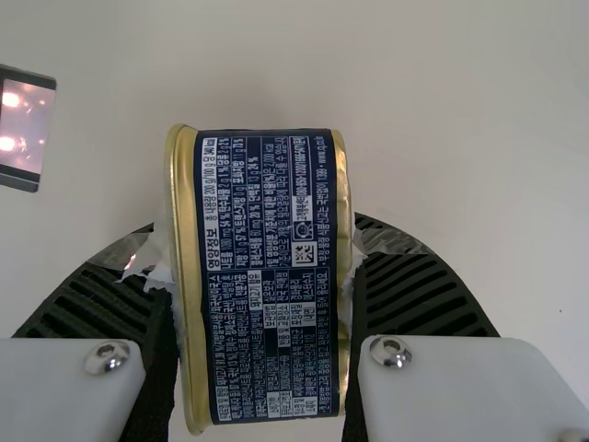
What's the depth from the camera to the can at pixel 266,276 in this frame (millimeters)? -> About 98 mm.
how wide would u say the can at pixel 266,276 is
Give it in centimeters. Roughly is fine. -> About 5 cm.
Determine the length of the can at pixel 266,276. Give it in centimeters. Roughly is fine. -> About 8 cm.
